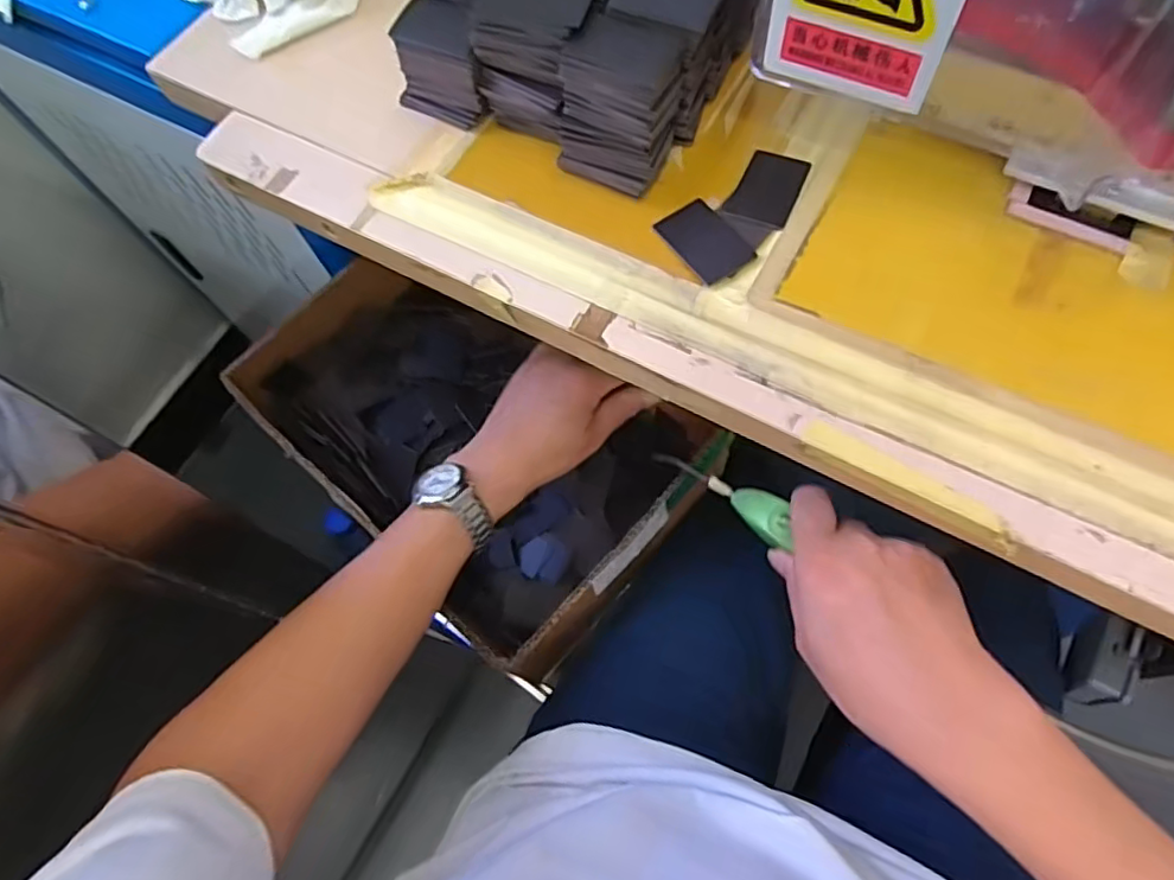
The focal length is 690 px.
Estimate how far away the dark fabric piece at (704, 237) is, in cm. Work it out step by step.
Endpoints: (676, 210), (737, 275)
Physical span ≈ 5.0 cm
Span in the image = √((737 − 676)² + (275 − 210)²) = 89 px
Distance from the camera = focal length × physical span ÷ span in the image = 690 × 5.0 ÷ 89 = 38.8 cm
